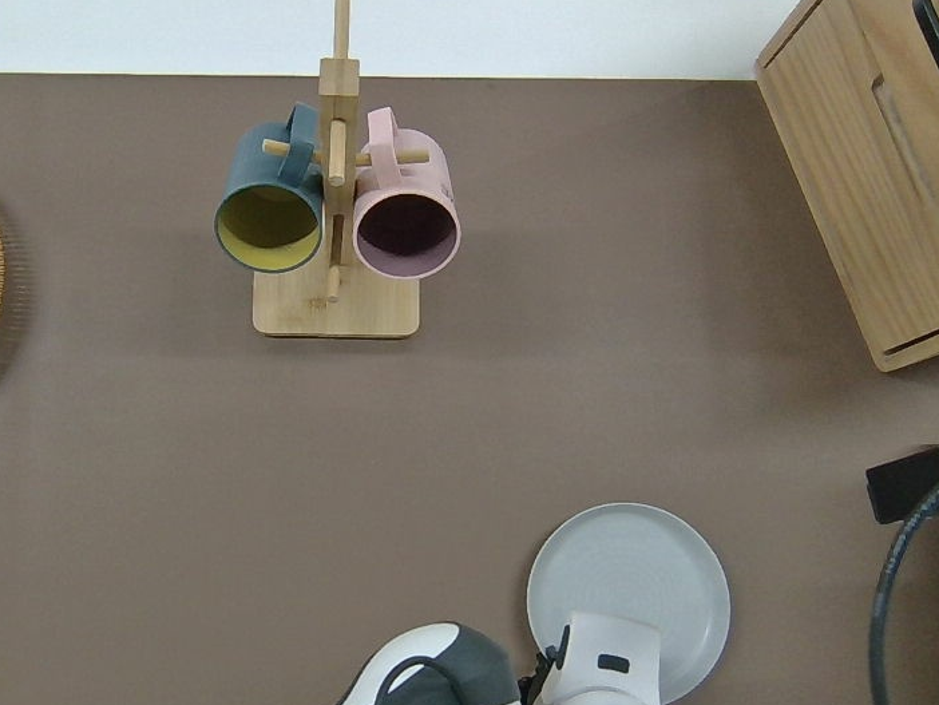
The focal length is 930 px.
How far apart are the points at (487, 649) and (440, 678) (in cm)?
4.1
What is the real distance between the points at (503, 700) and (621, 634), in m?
0.138
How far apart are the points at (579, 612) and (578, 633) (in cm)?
1.6
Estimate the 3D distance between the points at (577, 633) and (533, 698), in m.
0.094
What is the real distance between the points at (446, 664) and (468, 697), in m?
0.022
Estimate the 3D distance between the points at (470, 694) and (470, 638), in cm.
3.7
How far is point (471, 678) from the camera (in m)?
0.533
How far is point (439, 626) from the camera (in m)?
0.577
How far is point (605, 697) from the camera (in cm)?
61.1
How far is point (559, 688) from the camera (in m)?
0.637
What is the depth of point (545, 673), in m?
0.716
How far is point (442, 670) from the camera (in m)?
0.534
